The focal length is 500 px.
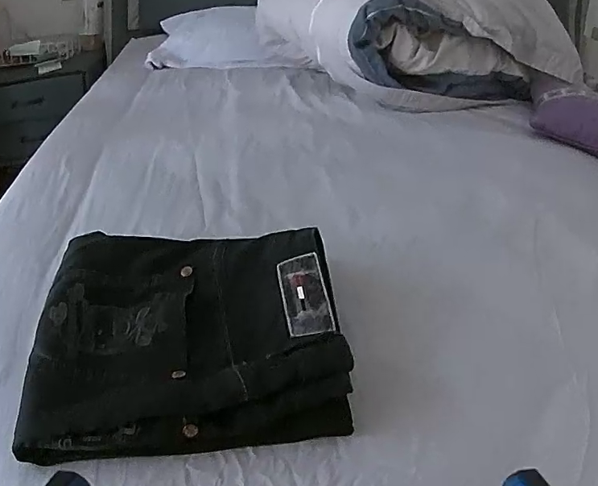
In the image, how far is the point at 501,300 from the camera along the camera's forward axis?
1.720ft

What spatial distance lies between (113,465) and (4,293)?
10.10 inches

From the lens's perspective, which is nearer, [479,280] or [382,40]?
[479,280]

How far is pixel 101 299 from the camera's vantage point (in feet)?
1.28

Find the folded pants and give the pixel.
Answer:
[187, 347]

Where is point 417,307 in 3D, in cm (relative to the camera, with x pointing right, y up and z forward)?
(12.2, -6.4, 49.5)

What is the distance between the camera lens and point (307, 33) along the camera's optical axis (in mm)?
1110

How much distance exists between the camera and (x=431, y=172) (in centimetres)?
82.4

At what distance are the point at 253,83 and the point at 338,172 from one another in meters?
0.57

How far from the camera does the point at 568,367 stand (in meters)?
0.44

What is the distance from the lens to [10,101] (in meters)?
1.67

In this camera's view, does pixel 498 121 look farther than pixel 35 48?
No

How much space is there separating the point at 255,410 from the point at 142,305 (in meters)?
0.14

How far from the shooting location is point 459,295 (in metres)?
0.52

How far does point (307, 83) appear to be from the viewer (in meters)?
1.23

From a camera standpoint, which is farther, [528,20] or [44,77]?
[44,77]

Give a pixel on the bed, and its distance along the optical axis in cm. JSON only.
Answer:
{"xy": [455, 255], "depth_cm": 59.5}

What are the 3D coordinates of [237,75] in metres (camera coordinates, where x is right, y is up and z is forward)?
(-0.162, 0.461, 1.290)

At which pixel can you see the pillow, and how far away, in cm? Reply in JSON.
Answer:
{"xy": [206, 41], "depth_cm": 145.9}

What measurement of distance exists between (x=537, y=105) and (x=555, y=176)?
13.18 inches
